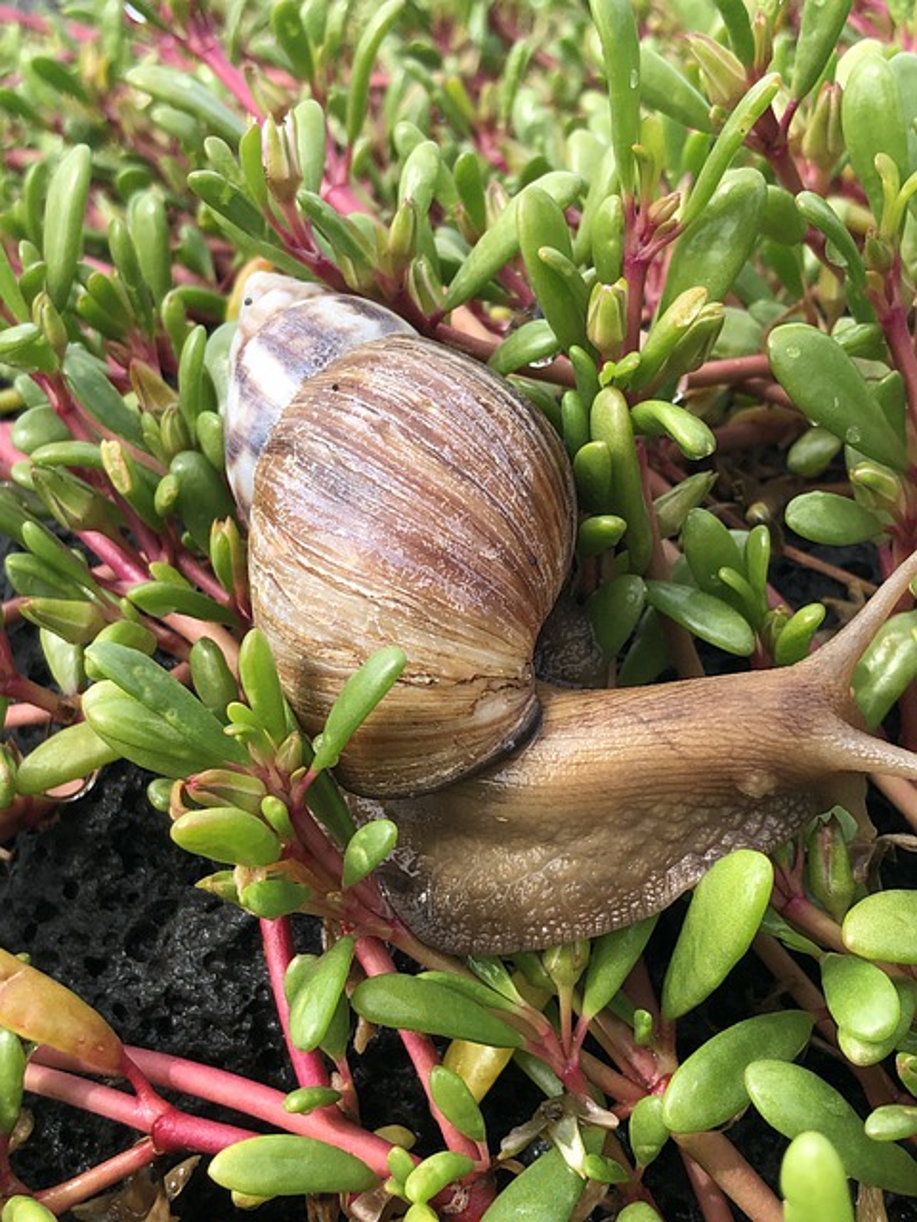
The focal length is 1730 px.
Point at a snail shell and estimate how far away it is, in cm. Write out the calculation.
Location: (404, 545)
Endpoints: (350, 300), (453, 778)
Size in the image = sqrt((453 - 350)^2 + (778 - 300)^2) = 489 px
True size: about 6.3 cm
Depth = focal length * true size / size in the image = 1730 * 6.3 / 489 = 22.3 cm
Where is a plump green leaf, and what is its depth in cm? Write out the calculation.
Location: (715, 932)
Endpoints: (669, 1016), (757, 854)
Size in the image = sqrt((757 - 669)^2 + (1016 - 854)^2) = 184 px
True size: about 2.1 cm
Depth = focal length * true size / size in the image = 1730 * 2.1 / 184 = 19.7 cm
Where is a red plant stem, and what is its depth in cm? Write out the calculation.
Location: (218, 1095)
Endpoints: (35, 1056), (390, 1144)
Size in the image = sqrt((390 - 35)^2 + (1144 - 1056)^2) = 366 px
True size: about 4.6 cm
Depth = focal length * true size / size in the image = 1730 * 4.6 / 366 = 21.7 cm
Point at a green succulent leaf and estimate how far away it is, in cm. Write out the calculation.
Location: (430, 1011)
Endpoints: (354, 990), (524, 1039)
Size in the image = sqrt((524 - 354)^2 + (1039 - 990)^2) = 177 px
True size: about 2.1 cm
Depth = focal length * true size / size in the image = 1730 * 2.1 / 177 = 20.5 cm
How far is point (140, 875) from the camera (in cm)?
25.4
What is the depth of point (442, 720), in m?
0.22
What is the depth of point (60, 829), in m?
0.26
